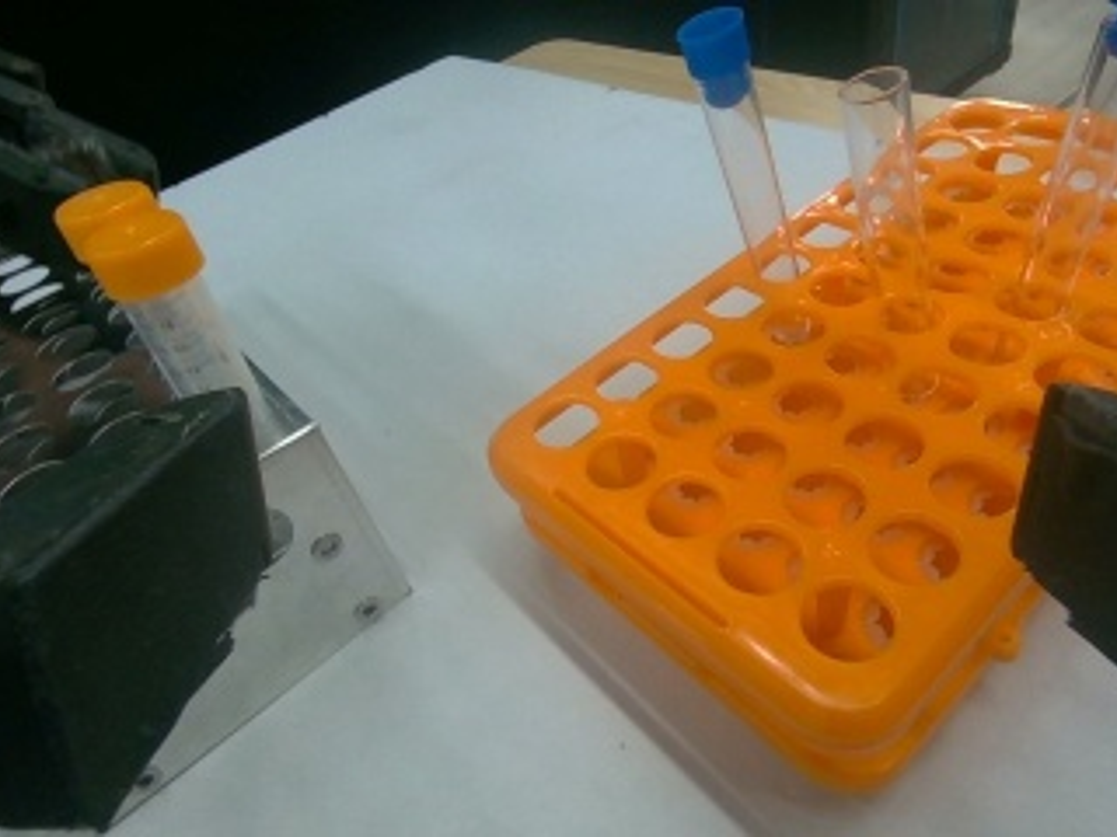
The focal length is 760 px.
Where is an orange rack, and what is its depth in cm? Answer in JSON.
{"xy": [762, 469], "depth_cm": 18.7}
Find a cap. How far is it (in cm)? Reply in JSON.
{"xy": [148, 259], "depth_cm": 15.4}
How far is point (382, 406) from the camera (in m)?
0.31
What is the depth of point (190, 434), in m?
0.07
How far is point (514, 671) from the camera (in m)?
0.21
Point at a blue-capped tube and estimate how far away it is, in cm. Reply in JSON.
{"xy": [1055, 252], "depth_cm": 19.8}
